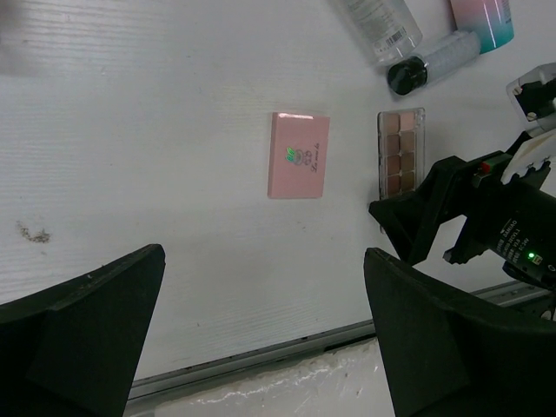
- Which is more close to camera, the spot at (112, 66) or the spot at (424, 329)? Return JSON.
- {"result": "spot at (424, 329)"}
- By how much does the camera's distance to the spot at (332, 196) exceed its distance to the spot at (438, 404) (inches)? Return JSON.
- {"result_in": 9.8}
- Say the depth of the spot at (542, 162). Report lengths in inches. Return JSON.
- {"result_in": 9.9}
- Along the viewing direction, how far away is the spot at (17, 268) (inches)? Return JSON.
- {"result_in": 9.3}
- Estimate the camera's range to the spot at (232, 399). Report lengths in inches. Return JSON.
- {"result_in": 13.2}
